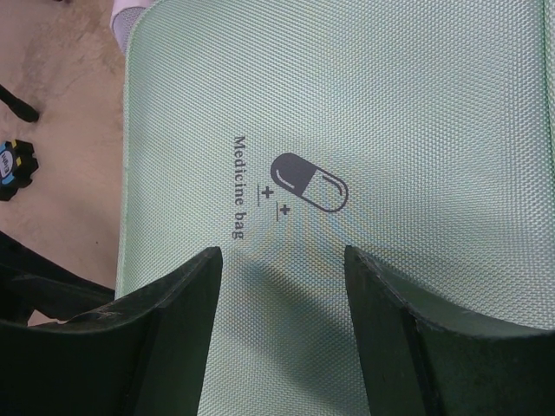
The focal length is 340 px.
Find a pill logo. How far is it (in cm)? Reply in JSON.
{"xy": [299, 177], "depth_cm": 16.1}
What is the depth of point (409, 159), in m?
0.145
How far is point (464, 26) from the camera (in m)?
0.140
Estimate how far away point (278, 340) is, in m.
0.155
